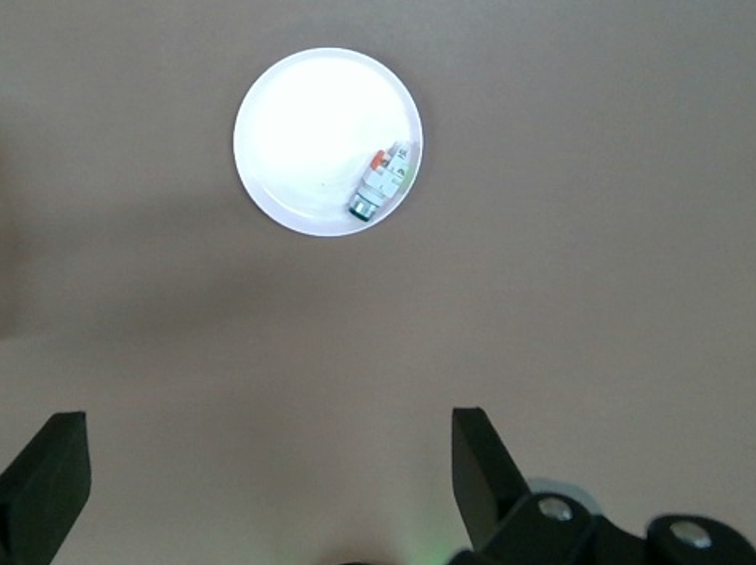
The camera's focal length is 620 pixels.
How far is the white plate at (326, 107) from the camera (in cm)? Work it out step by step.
True span ≈ 18.4 cm
Opposite edges: (262, 209), (394, 77)
Span in the image = sqrt((394 - 262)^2 + (209 - 77)^2) = 187 px
Depth = focal length * true span / span in the image = 620 * 18.4 / 187 = 61.0 cm
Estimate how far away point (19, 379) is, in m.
0.671
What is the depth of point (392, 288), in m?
0.646
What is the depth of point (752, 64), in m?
0.601
